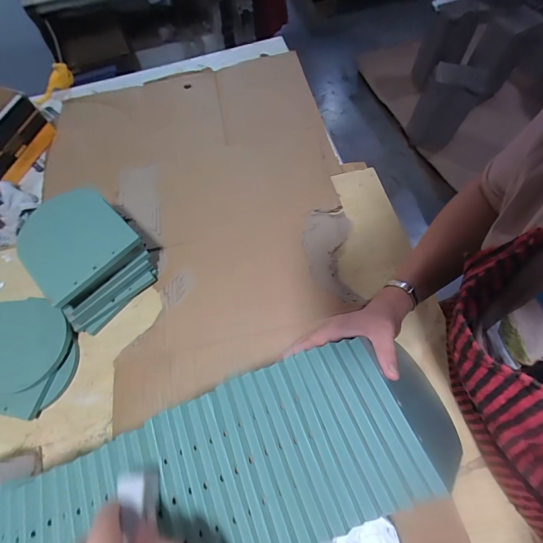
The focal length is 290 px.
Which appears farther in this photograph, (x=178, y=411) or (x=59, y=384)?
(x=59, y=384)

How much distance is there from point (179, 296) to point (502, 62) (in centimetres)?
163.3

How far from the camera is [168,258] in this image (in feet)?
1.751

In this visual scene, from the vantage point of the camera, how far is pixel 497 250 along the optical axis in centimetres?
25.5

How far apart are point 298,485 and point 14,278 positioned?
1.964 feet

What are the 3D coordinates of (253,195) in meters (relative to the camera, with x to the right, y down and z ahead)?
(-0.058, -0.242, 0.932)

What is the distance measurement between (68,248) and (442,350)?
1.877ft

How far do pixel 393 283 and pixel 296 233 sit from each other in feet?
0.648

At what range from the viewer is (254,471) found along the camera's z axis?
26.3 cm

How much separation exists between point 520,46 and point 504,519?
5.793 ft

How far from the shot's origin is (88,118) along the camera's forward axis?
73.3cm

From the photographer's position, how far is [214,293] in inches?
19.66

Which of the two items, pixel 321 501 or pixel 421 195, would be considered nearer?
pixel 321 501

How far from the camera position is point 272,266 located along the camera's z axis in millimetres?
500

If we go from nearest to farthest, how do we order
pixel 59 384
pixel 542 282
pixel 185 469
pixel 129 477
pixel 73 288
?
pixel 542 282
pixel 129 477
pixel 185 469
pixel 73 288
pixel 59 384

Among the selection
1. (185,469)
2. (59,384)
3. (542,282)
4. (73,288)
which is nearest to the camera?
(542,282)

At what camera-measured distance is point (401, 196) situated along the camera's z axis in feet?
5.165

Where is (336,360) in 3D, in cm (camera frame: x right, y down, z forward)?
(6.8, 9.2, 30.3)

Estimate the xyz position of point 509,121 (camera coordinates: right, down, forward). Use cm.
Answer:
(121.1, -76.2, 148.2)

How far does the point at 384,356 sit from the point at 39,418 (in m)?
0.509

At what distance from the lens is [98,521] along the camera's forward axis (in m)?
0.197

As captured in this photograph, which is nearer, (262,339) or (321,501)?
(321,501)

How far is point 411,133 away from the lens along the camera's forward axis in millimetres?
1436
